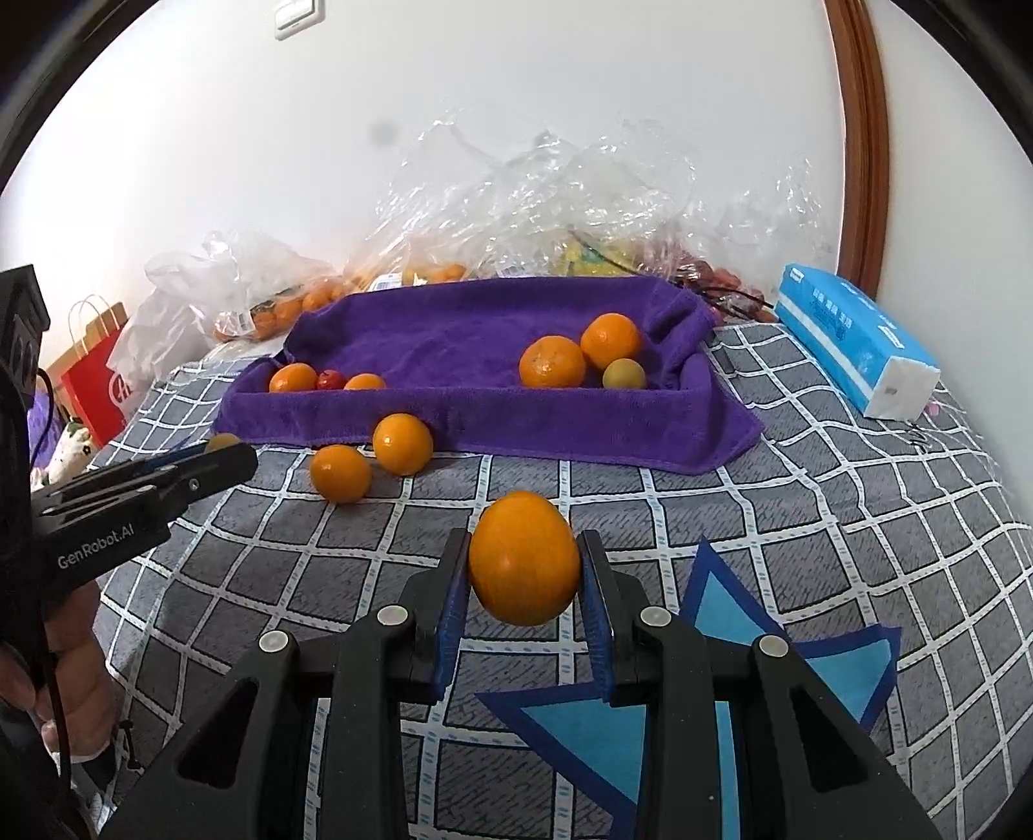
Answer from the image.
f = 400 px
1. If the orange @ column 525, row 564 drifted to the right in the image and the blue tissue pack didn't move, would the two get closer horizontally?
Yes.
2. Which side of the small red fruit @ column 335, row 377, left or right in the camera view, faces away from the blue tissue pack?
Left.
3. So that the arms' paths don't cross, which object should the left-hand arm in the image handle, the small yellow fruit @ column 625, row 371 or the small red fruit @ column 335, row 377?
The small red fruit.
4. A robot ignoring depth compares the image sizes of the orange @ column 525, row 564 and the small yellow fruit @ column 625, row 371. Would it overestimate or underestimate the true size of the orange @ column 525, row 564 relative to the small yellow fruit @ column 625, row 371?
Overestimate.
5. In a camera frame with z pointing forward, is the z-offset from the orange @ column 525, row 564 to the small red fruit @ column 335, row 377 negative or positive?
Positive.
6. In a y-up frame laid over the photo, is the y component of the offset vector from the small yellow fruit @ column 625, row 371 toward the orange @ column 525, row 564 negative or positive?
Negative.
